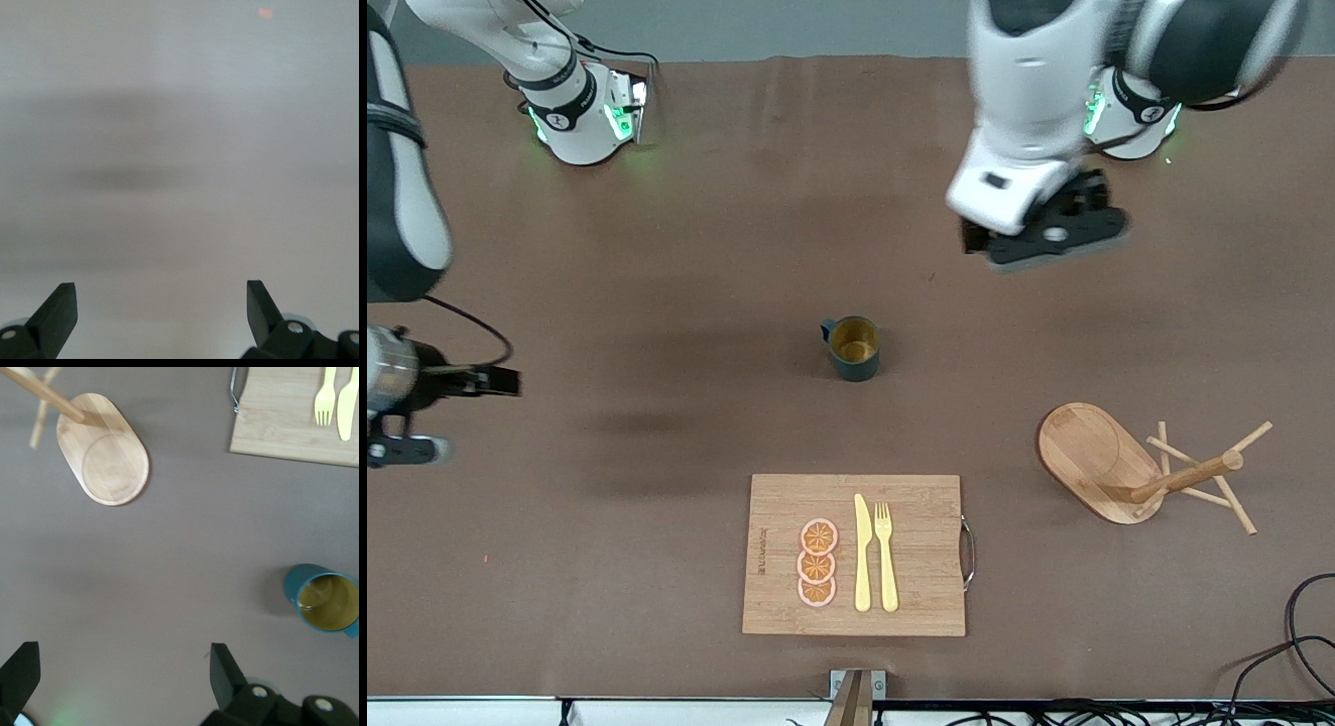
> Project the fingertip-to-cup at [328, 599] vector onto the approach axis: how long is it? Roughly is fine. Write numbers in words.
twenty-nine centimetres
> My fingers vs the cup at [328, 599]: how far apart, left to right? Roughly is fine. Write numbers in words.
right: thirty-one centimetres
